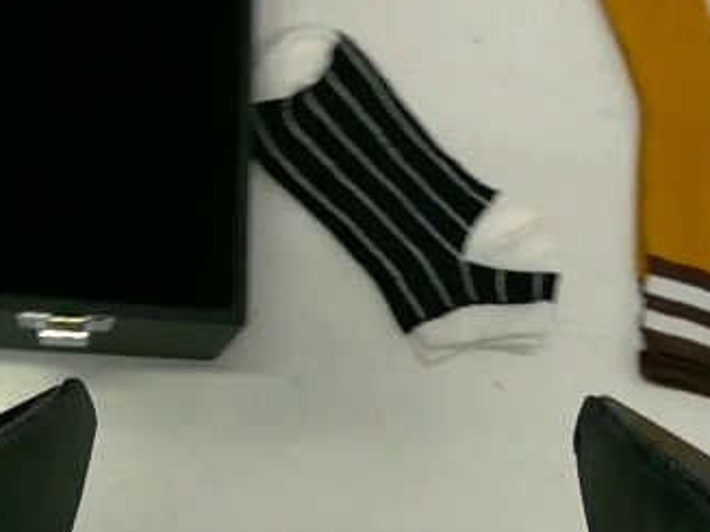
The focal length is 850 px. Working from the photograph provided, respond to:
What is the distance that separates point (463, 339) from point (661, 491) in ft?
1.02

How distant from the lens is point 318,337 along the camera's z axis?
40.4 centimetres

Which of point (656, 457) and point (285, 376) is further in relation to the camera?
point (285, 376)

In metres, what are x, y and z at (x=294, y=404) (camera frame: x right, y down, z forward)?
(-0.028, 0.064, 0.391)

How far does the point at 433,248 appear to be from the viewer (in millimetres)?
429

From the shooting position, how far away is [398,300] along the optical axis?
1.373 ft

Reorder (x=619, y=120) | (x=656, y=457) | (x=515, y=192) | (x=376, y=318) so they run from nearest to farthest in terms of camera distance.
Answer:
1. (x=656, y=457)
2. (x=376, y=318)
3. (x=515, y=192)
4. (x=619, y=120)

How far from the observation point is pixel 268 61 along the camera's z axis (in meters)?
0.43

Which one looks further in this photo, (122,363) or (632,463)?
(122,363)

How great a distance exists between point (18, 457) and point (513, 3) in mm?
443

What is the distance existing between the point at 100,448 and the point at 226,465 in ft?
0.18

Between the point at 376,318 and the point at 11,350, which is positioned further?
the point at 376,318

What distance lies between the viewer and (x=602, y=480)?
13.2 centimetres

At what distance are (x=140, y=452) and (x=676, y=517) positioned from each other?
0.30m

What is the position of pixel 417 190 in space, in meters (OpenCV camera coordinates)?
(0.032, -0.038, 0.436)

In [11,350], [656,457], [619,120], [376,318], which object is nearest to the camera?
[656,457]

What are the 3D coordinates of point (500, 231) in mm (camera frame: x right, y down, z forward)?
(76, -18, 443)

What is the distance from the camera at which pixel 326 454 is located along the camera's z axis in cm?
38.9

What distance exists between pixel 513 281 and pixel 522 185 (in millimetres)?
62

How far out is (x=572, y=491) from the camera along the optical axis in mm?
423

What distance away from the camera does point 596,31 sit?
0.51 m

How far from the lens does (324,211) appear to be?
0.42 meters

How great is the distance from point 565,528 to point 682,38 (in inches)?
12.12
